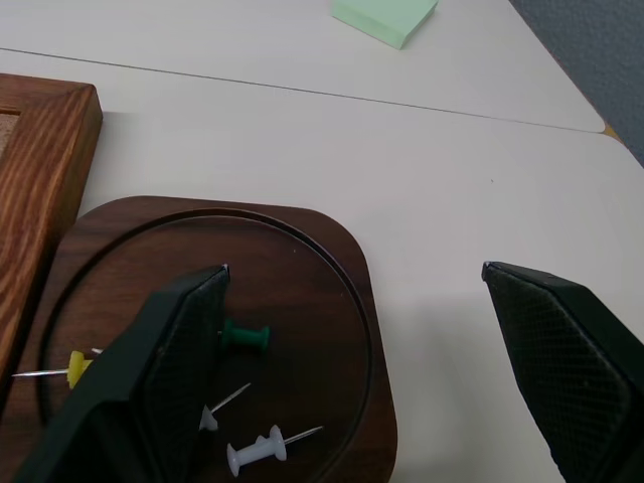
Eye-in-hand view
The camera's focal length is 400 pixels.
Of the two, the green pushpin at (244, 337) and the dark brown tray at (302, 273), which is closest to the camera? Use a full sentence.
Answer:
The green pushpin at (244, 337) and the dark brown tray at (302, 273) differ in depth, and the closer of them is the green pushpin.
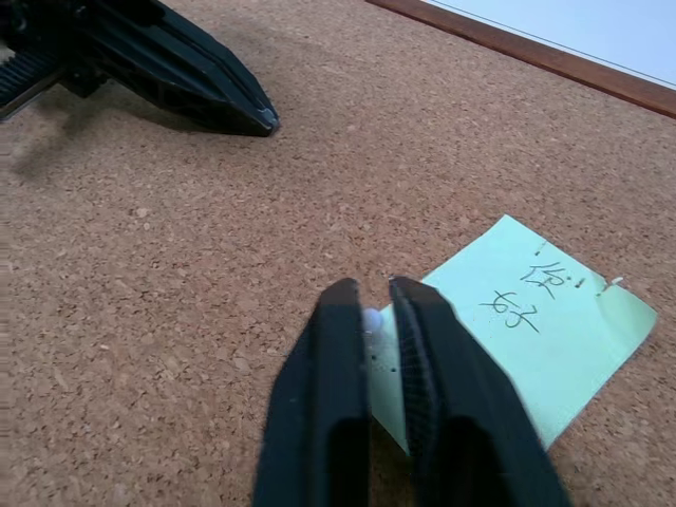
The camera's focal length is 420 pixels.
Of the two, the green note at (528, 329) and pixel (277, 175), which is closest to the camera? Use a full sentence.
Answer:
The green note at (528, 329) and pixel (277, 175) differ in depth, and the closer of them is the green note at (528, 329).
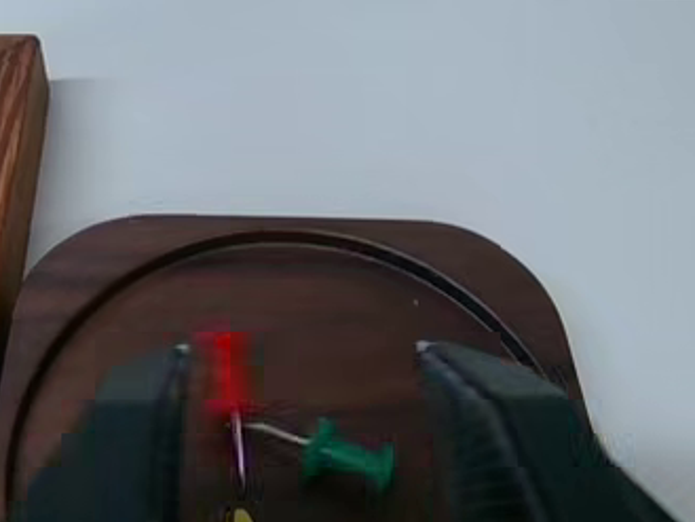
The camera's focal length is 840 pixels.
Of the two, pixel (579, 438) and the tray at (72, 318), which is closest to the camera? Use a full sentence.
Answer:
Pixel (579, 438) and the tray at (72, 318) differ in depth, and the closer of them is pixel (579, 438).
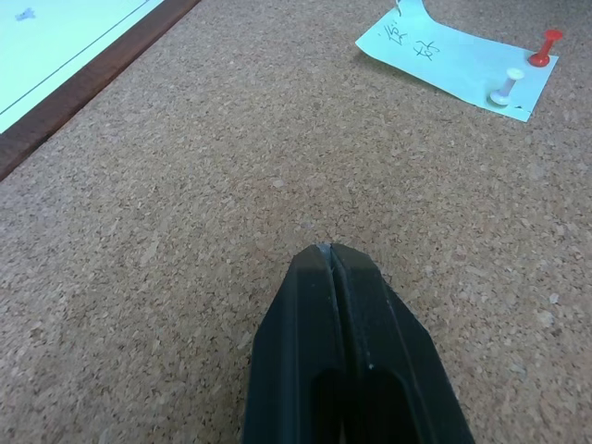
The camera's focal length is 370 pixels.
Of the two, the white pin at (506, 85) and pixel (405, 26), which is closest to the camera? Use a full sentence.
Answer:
The white pin at (506, 85) and pixel (405, 26) differ in depth, and the closer of them is the white pin at (506, 85).
